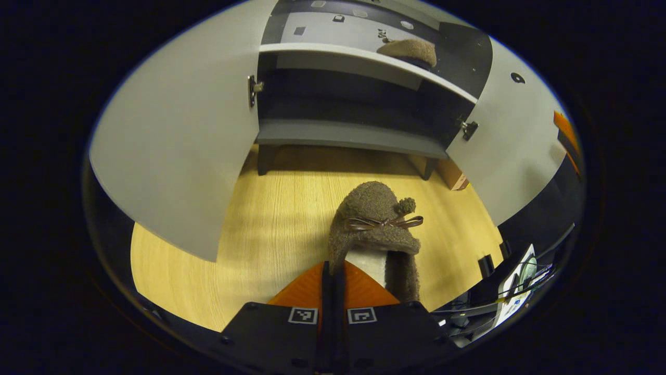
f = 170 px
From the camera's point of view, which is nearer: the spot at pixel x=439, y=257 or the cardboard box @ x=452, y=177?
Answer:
The nearer one is the spot at pixel x=439, y=257.
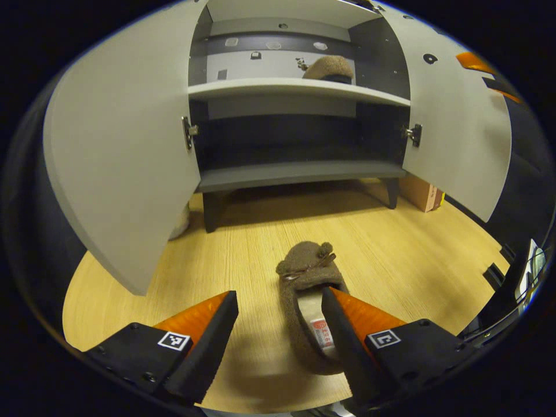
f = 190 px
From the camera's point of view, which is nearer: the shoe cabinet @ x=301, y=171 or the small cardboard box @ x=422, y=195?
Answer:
The nearer one is the shoe cabinet.
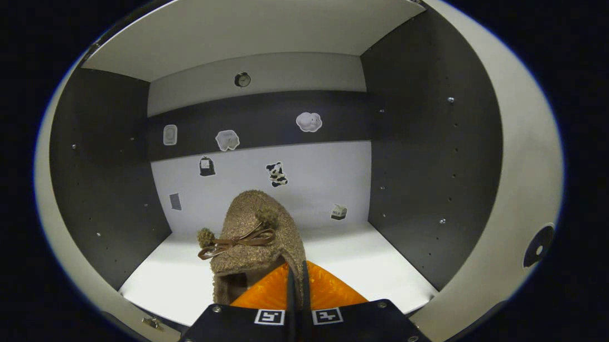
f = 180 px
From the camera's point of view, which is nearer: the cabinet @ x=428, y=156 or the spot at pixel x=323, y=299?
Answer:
The nearer one is the spot at pixel x=323, y=299.
